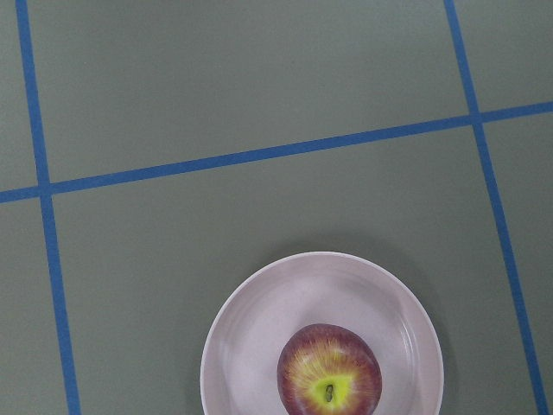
In the real scene, the point at (349, 381) and the apple located at (328, 371) are separated by 17 mm, point to point.
In this image, the depth of the apple located at (328, 371) is roughly 282 mm.
In this photo, of the point at (506, 16) and the point at (349, 381), the one closer to the camera is the point at (349, 381).
The point at (251, 343) has a depth from the camera of 346 mm.
From the lens, the point at (233, 284) is about 356 mm away.
The direct distance between the point at (169, 113) and the point at (506, 16) works out to 344 mm.
